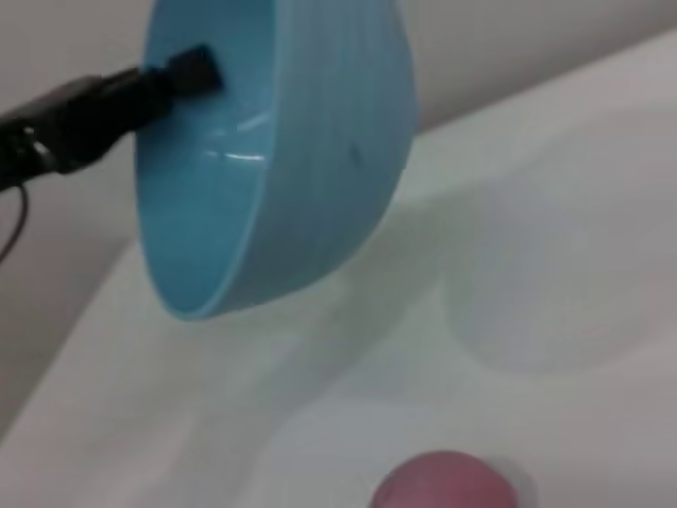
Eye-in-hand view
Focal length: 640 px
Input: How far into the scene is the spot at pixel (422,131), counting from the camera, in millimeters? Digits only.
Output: 563
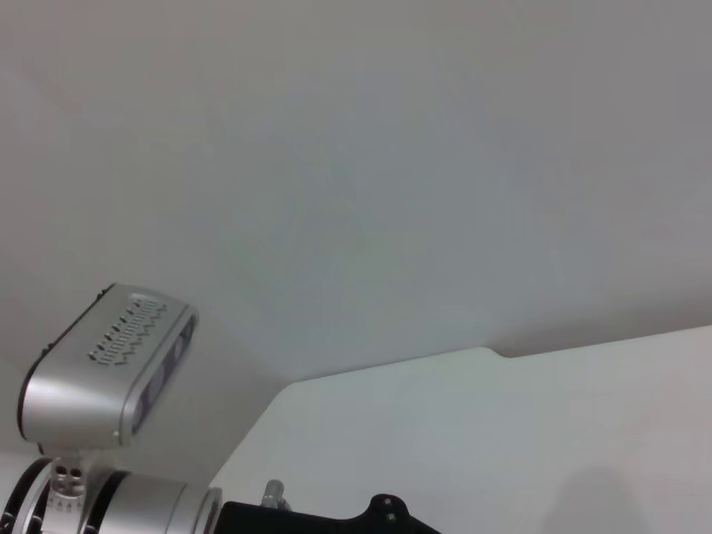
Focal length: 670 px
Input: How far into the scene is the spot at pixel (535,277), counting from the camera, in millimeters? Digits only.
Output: 576
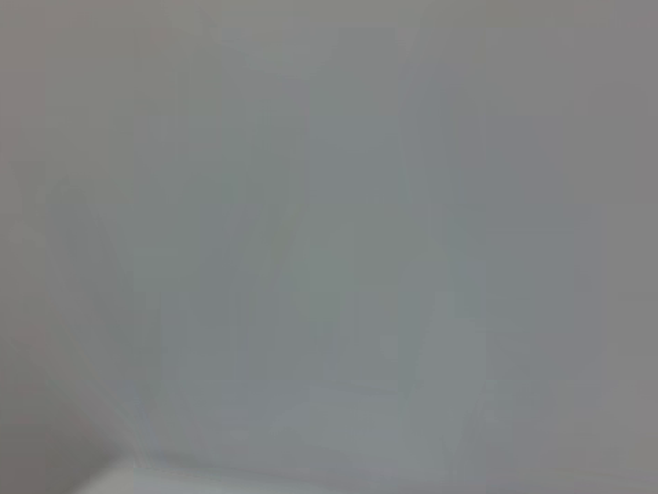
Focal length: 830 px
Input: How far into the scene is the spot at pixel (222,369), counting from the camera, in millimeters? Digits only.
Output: 663
